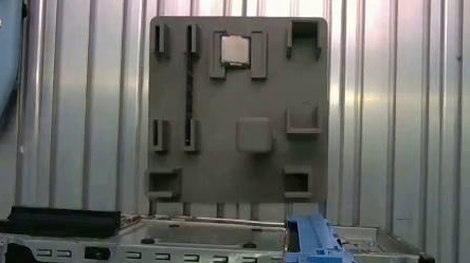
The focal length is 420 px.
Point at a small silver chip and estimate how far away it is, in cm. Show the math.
Position in the image: (234, 45)
Endpoints: (235, 36), (235, 66)
Apparent size = 66 - 36 = 30 px
True size ≈ 3.4 cm
Depth = focal length × true size / apparent size = 420 × 3.4 / 30 = 47.6 cm
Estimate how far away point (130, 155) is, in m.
0.49
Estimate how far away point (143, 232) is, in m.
0.37
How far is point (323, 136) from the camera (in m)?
0.49
